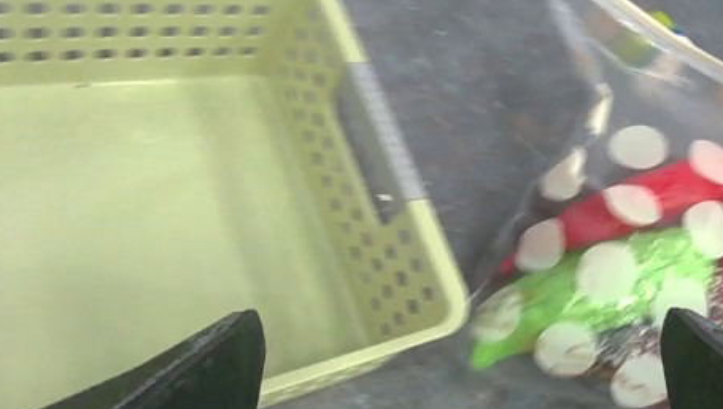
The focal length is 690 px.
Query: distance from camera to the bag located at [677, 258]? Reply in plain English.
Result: Maybe 0.312 meters.
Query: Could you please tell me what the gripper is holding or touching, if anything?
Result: The gripper does not appear to be holding anything.
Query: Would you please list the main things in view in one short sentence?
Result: There is a plastic basket, a clear bag with white dots containing red and green packets, a dark grey surface, and two black gripper fingers.
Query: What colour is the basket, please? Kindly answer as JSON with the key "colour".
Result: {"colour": "pale yellow-green"}
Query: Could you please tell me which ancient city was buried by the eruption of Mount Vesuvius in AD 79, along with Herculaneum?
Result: Pompeii
